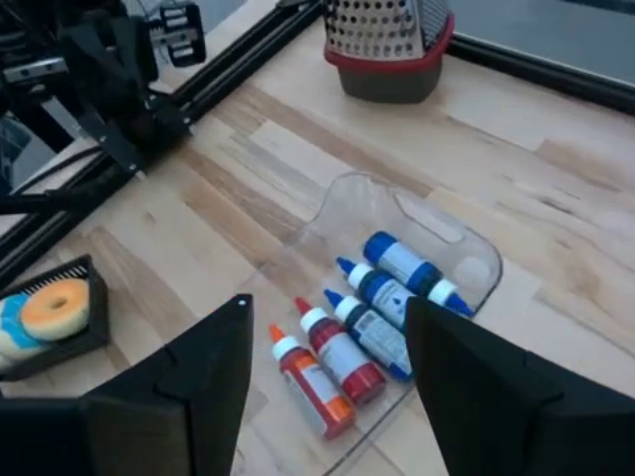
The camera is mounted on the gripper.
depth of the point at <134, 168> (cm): 62.1
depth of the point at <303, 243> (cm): 51.0
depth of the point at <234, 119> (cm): 65.7
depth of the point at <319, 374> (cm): 39.0
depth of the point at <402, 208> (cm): 41.2
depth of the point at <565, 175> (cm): 47.9
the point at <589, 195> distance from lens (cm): 46.1
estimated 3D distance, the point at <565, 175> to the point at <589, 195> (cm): 3.3
